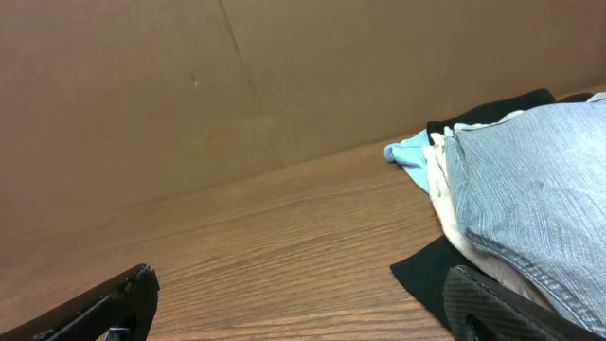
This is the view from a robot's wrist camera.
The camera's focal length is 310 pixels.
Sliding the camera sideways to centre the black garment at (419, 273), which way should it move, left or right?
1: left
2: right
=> 2: right
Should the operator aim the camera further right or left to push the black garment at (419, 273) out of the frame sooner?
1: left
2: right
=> 1: left
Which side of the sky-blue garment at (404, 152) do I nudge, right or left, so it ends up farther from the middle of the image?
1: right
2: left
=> 2: left
